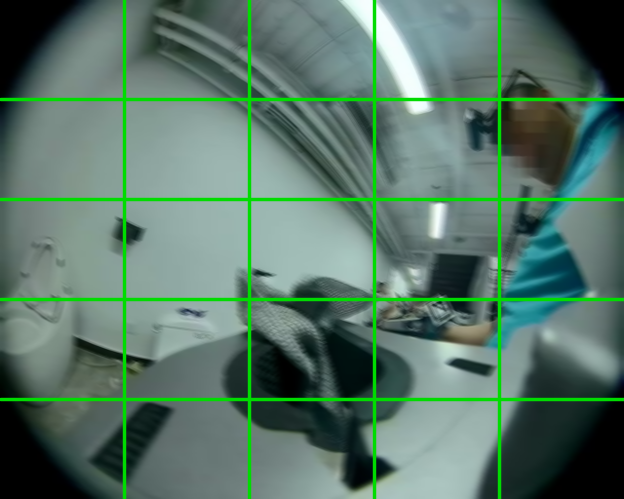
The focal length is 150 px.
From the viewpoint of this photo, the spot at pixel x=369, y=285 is 3.14 meters away.
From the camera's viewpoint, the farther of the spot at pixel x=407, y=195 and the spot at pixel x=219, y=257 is the spot at pixel x=407, y=195.
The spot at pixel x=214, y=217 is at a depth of 1.04 meters.
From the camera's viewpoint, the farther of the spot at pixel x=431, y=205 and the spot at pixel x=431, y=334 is the spot at pixel x=431, y=205.
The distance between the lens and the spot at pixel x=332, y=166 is 1.68 meters.
